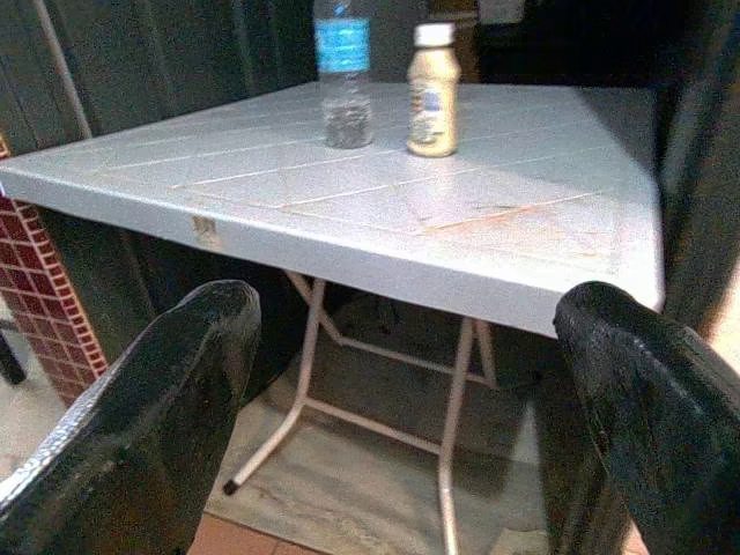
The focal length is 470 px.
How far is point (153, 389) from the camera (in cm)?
6.2
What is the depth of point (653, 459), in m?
0.069
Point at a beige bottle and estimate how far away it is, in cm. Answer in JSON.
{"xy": [435, 68], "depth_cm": 47.8}
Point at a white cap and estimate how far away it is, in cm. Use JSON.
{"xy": [430, 35], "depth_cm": 46.7}
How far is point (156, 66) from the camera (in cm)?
76.1
